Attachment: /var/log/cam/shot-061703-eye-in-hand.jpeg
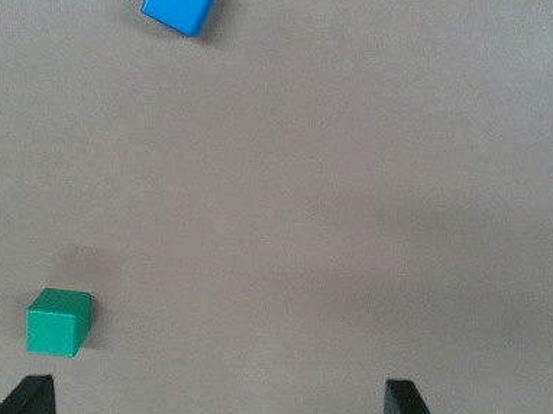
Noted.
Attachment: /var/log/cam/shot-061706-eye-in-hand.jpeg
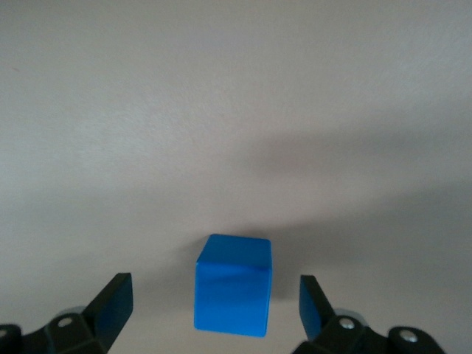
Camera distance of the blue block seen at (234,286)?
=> approximately 18.1 centimeters
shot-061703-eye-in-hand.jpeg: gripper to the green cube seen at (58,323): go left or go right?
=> left
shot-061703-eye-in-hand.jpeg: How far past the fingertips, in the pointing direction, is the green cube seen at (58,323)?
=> approximately 38.2 centimeters
